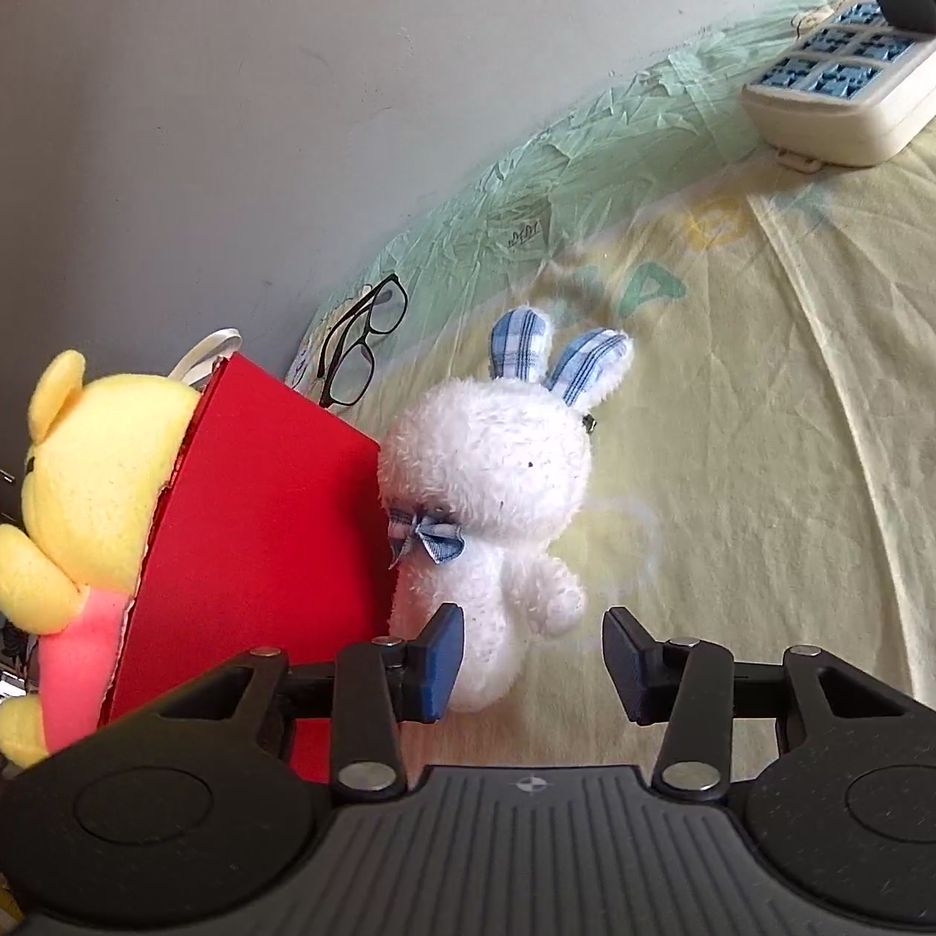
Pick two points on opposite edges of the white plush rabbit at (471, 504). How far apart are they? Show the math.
Physical span: about 7.1 cm
Edges: (379, 487), (569, 524)
Apparent span = sqrt((569 - 379)^2 + (524 - 487)^2) = 194 px
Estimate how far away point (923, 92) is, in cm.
16.2
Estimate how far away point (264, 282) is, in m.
0.647
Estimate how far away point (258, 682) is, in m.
0.077
